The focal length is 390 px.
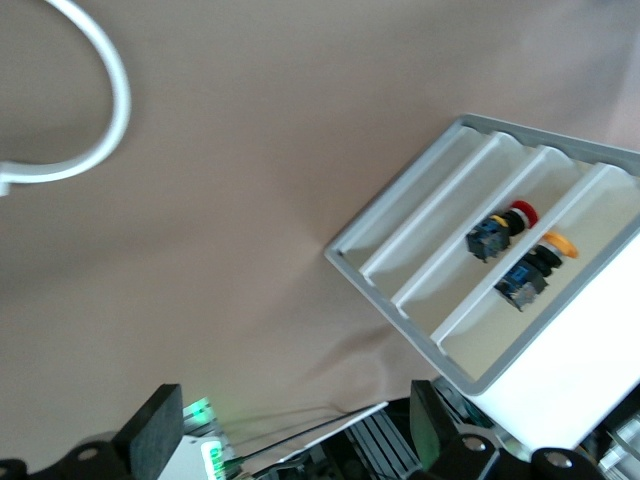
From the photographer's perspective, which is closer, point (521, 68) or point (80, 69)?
point (80, 69)

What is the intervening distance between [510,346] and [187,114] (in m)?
0.388

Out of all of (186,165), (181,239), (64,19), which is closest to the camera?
(64,19)

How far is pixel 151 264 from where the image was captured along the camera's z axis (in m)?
0.452

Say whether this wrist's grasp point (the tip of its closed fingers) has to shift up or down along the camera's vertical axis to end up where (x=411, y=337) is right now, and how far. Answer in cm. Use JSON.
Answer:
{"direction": "down", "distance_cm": 3.7}

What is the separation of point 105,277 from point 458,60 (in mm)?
515

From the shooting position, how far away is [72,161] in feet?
1.199

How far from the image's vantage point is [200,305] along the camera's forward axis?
0.509m

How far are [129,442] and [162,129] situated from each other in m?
0.344

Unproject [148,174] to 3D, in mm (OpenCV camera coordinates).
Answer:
(-183, -73, 405)

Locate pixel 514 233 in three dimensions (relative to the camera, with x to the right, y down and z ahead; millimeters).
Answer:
(214, -12, 431)

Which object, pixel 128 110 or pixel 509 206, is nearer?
pixel 128 110

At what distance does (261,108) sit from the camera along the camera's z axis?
42.5 centimetres

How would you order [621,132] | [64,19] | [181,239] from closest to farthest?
[64,19] < [181,239] < [621,132]

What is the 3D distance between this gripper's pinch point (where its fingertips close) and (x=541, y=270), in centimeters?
30.7

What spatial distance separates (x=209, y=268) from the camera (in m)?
0.489

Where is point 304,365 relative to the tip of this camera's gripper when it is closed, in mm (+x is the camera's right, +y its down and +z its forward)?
(-21, 144, 494)

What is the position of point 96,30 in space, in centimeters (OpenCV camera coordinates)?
(-19.0, -17.9, 32.2)

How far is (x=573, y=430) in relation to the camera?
1.356 feet

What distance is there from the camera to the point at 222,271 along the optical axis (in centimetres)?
50.0

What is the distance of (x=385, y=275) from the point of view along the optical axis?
0.484m

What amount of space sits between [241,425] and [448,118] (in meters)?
0.593

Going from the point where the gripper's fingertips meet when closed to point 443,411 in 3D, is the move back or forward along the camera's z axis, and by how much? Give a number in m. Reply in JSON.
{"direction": "back", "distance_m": 0.041}

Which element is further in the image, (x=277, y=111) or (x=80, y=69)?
(x=277, y=111)

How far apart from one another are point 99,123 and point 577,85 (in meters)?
0.705

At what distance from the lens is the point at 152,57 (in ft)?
1.174

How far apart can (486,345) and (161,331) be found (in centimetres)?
39.1
